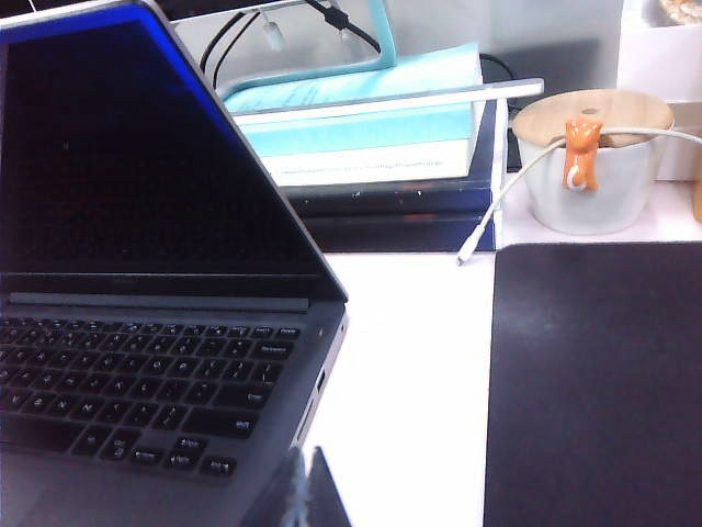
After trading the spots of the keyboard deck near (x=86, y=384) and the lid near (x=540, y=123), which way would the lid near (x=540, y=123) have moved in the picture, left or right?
left
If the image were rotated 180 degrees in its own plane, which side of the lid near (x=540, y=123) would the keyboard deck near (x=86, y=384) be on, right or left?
right
